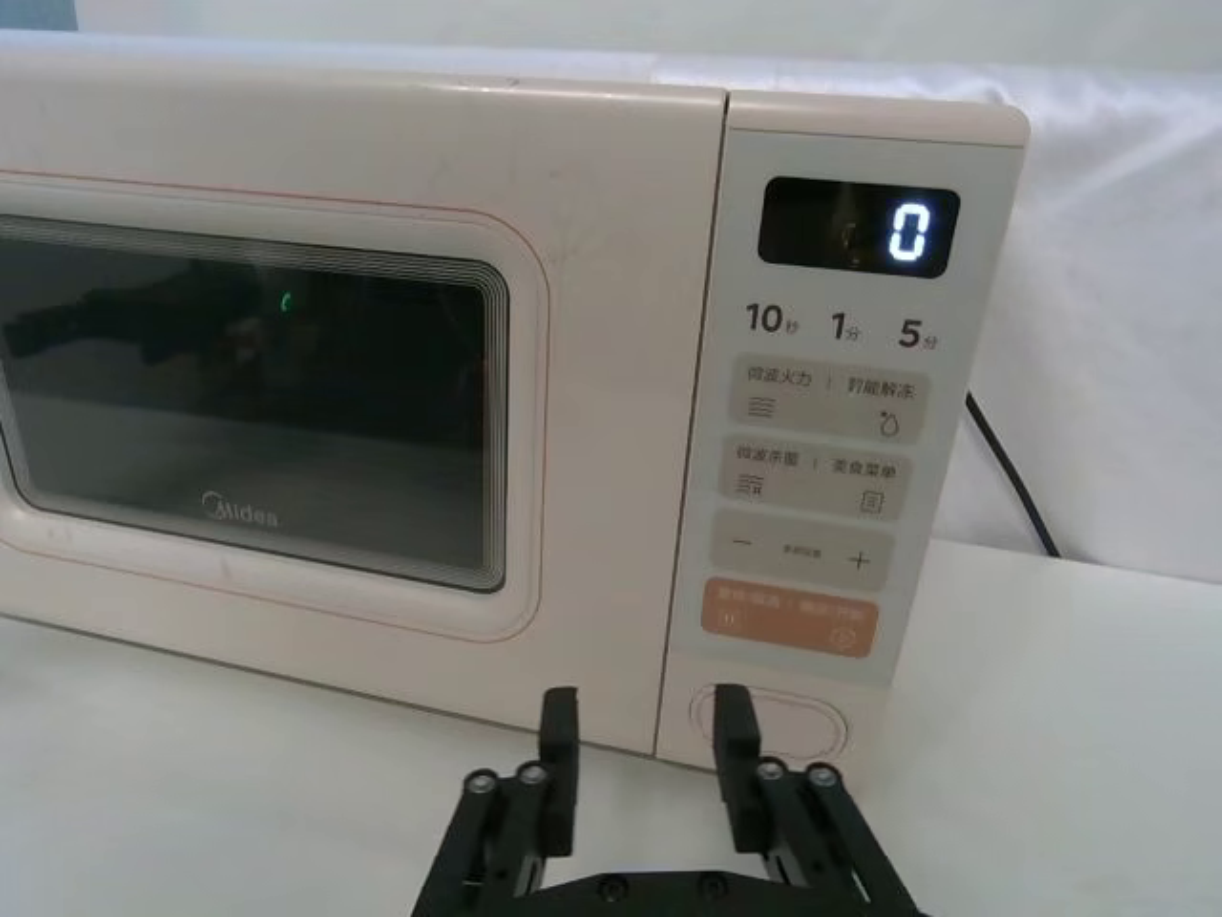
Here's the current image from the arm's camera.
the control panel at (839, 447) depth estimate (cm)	23.7
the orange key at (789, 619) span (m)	0.059
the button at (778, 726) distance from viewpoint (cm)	28.0
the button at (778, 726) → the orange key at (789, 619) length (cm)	4.7
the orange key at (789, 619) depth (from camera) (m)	0.263
